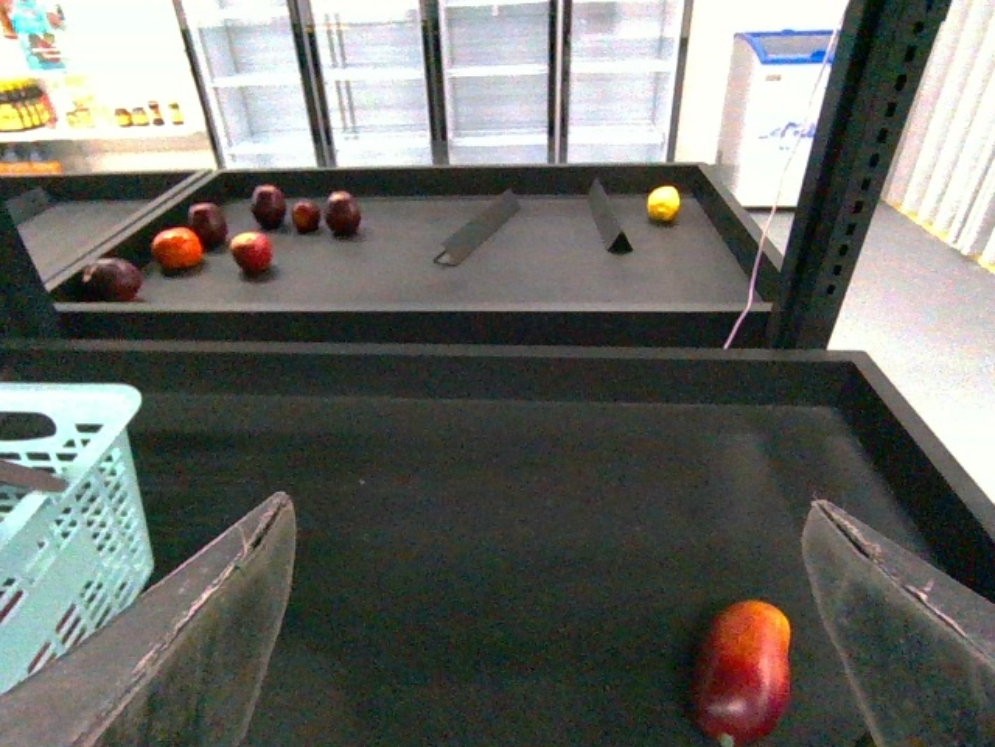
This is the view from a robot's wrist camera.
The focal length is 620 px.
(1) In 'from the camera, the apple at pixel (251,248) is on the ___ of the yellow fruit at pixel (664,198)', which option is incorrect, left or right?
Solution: Right
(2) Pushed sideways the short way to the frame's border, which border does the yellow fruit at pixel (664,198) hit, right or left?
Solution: Right
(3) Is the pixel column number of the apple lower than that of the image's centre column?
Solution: Yes
